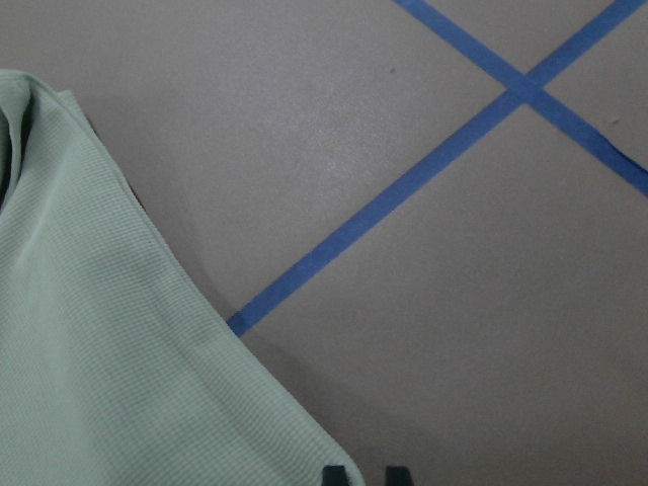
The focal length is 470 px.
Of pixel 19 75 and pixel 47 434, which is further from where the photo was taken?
pixel 19 75

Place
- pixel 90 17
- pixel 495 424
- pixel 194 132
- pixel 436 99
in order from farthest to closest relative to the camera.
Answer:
1. pixel 90 17
2. pixel 194 132
3. pixel 436 99
4. pixel 495 424

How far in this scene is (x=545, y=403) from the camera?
16.8cm

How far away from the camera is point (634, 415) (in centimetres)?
16.0

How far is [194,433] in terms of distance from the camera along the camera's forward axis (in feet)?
0.571

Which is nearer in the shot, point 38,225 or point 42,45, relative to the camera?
point 38,225

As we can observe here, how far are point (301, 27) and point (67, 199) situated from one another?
0.150m

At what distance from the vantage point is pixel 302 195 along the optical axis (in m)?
0.220

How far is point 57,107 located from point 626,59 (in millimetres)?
276

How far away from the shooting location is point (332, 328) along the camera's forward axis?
0.641 feet

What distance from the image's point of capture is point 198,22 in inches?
10.83

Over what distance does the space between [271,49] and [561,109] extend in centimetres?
14.9

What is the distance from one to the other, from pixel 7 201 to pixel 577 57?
0.924ft

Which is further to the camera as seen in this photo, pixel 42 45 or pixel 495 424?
pixel 42 45

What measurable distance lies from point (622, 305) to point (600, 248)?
0.023 meters

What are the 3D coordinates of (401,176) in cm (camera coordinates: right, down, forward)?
(3.4, -2.9, 21.1)

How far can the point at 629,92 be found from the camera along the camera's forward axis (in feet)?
0.650

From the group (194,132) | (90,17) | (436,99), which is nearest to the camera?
(436,99)

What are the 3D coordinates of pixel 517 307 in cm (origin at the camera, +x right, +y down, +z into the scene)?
(7.4, 2.5, 18.1)

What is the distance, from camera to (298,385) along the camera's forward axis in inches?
7.52

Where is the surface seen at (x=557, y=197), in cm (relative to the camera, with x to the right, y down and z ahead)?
(9.5, -1.8, 19.1)

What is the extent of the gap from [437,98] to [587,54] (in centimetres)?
6.8

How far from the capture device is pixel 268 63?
0.252m
